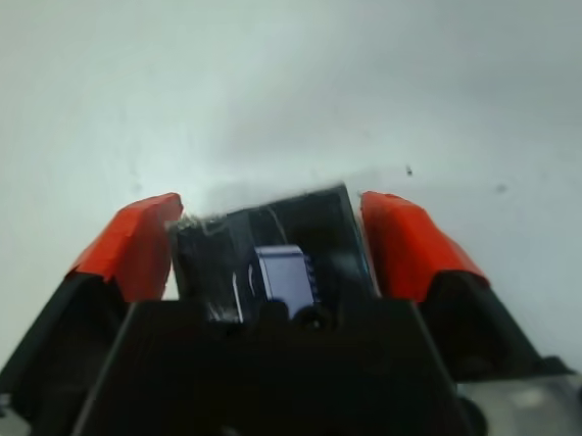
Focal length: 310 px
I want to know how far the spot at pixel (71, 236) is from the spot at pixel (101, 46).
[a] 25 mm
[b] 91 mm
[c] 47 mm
b
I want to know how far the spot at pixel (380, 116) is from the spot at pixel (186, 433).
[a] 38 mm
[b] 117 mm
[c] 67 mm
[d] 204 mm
b
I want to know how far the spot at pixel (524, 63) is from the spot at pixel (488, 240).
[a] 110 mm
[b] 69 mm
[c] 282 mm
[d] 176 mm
b
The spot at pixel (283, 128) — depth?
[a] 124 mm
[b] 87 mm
a
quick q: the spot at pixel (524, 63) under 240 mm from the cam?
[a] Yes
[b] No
a
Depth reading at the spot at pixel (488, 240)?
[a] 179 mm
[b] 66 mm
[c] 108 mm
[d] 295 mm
c
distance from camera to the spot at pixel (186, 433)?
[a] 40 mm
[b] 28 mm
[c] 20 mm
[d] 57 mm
a
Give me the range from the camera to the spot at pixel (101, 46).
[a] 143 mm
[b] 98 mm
a
